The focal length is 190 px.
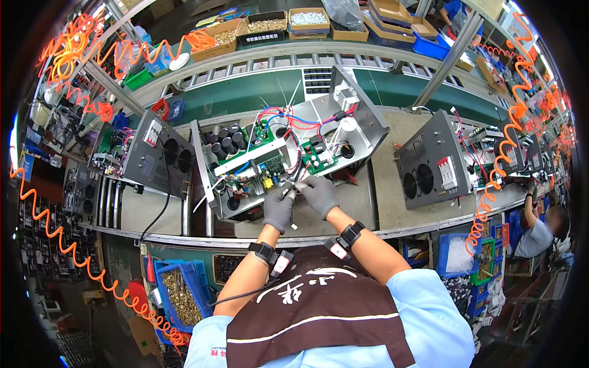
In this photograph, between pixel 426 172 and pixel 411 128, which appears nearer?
pixel 426 172

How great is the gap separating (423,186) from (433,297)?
550mm

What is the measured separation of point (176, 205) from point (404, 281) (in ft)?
3.31

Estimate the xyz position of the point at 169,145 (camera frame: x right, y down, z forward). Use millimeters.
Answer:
(-550, -194, 674)

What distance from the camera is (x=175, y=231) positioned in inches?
32.37

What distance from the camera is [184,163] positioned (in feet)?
2.65

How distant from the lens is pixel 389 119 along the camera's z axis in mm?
880

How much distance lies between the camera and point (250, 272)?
35.8 centimetres

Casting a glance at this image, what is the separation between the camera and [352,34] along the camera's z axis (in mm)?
493

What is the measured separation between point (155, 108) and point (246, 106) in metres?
0.75

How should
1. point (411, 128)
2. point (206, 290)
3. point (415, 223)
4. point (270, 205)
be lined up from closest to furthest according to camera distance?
1. point (270, 205)
2. point (206, 290)
3. point (415, 223)
4. point (411, 128)

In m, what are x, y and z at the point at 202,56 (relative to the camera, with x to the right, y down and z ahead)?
(-0.348, -0.501, 0.515)

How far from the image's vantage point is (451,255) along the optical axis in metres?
0.65

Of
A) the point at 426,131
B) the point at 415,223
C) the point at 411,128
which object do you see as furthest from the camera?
the point at 411,128

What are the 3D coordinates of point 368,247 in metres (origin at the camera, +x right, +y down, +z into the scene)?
(0.156, 0.124, 0.367)

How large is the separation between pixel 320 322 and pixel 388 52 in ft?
2.78

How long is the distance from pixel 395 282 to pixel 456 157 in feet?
1.36

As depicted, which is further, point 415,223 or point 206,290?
point 415,223

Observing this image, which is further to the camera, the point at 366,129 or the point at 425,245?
the point at 425,245

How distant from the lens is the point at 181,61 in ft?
1.79

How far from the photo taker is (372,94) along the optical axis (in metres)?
0.93

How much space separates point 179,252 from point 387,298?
919 mm

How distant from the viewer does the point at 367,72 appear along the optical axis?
0.97 metres
